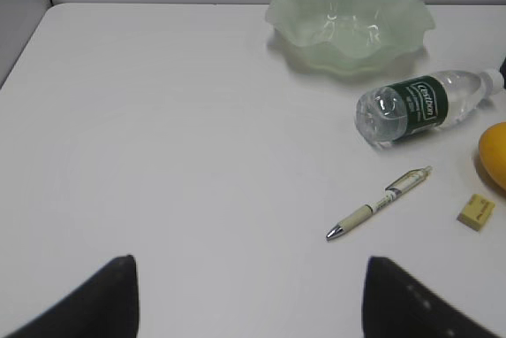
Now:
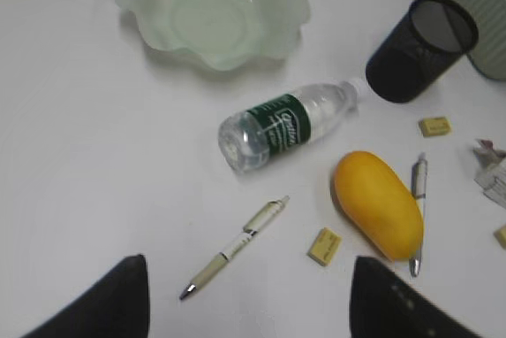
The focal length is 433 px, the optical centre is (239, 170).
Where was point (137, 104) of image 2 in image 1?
[281, 98]
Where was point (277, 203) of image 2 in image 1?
[420, 171]
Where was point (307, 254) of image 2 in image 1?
[457, 219]
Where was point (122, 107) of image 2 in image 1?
[269, 99]
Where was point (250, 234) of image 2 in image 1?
[394, 192]
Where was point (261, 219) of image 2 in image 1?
[405, 182]
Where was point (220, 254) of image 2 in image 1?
[366, 206]
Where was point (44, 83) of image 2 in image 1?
[208, 84]
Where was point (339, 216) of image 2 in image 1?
[488, 188]
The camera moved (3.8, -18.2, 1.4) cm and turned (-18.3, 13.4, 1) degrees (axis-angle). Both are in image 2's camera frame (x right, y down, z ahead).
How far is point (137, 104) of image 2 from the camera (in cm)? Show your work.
Match in image 1: (281, 98)
Lens distortion: small
With the camera's turn undone = (281, 98) rotated by (18.3, -13.4, -1) degrees = (175, -59)
Disparity in y = -59 − 104 = -163 px
Pixels from centre = -59 − 170 = -229 px
Depth = (focal length × move down − pixels from centre × move ahead) ÷ disparity = (433 × (-18.2) − (-229) × 1.4) ÷ (-163) = (-7880.6 − (-320.6)) ÷ (-163) = -7560 ÷ (-163) = 46.4 cm
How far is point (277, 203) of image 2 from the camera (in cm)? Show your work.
Match in image 1: (420, 171)
Lens distortion: small
With the camera's turn undone = (420, 171) rotated by (18.3, -13.4, -1) degrees = (314, 30)
Disparity in y = 30 − 203 = -173 px
Pixels from centre = 30 − 170 = -140 px
Depth = (focal length × move down − pixels from centre × move ahead) ÷ disparity = (433 × (-18.2) − (-140) × 1.4) ÷ (-173) = (-7880.6 − (-196)) ÷ (-173) = -7684.6 ÷ (-173) = 44.4 cm
